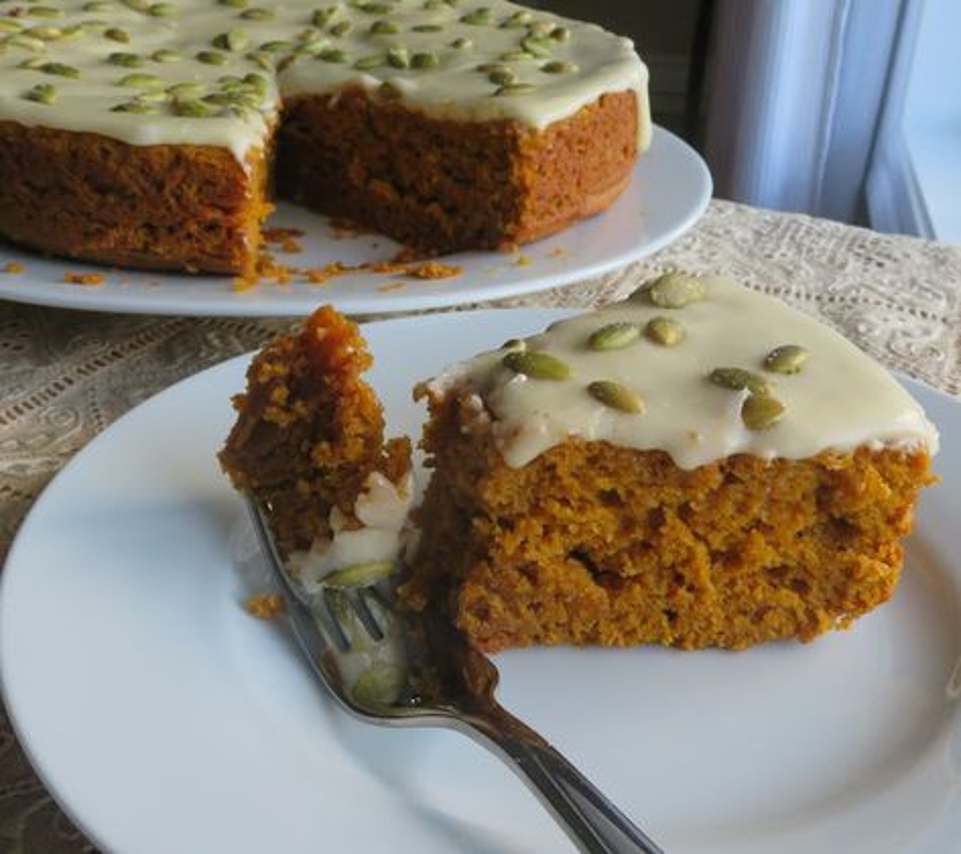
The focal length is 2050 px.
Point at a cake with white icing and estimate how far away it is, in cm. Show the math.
Position in the image: (667, 476)
Opposite edges: (419, 513), (935, 444)
Size in pixels = sqrt((935 - 419)^2 + (513 - 444)^2) = 521 px
True size ≈ 9.2 cm
Depth = focal length * true size / size in pixels = 2050 * 9.2 / 521 = 36.2 cm
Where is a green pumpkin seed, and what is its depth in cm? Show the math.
Position in the image: (360, 574)
Opposite edges: (322, 582), (395, 568)
Size in pixels = sqrt((395 - 322)^2 + (582 - 568)^2) = 74 px
True size ≈ 1.3 cm
Depth = focal length * true size / size in pixels = 2050 * 1.3 / 74 = 36.0 cm
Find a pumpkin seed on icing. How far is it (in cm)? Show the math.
Position in the image: (537, 364)
Opposite edges: (504, 358), (569, 373)
Size in pixels = sqrt((569 - 504)^2 + (373 - 358)^2) = 67 px
True size ≈ 1.2 cm
Depth = focal length * true size / size in pixels = 2050 * 1.2 / 67 = 36.7 cm
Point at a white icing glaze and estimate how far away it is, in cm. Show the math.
Position in the image: (685, 387)
Opposite edges: (429, 387), (913, 399)
Size in pixels = sqrt((913 - 429)^2 + (399 - 387)^2) = 484 px
True size ≈ 8.4 cm
Depth = focal length * true size / size in pixels = 2050 * 8.4 / 484 = 35.6 cm
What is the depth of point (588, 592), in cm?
36.8
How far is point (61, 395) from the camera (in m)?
0.454
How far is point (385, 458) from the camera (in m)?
0.371
